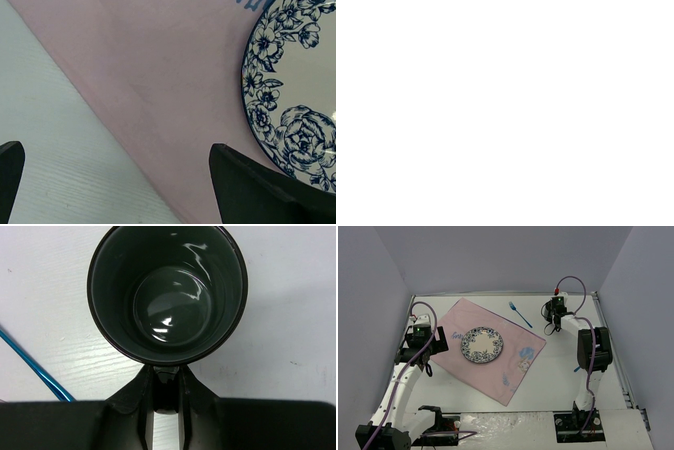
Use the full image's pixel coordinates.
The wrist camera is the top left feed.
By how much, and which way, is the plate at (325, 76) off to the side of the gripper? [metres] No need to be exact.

Right by 0.20 metres.

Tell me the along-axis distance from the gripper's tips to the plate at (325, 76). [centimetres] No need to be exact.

Approx. 14 centimetres.

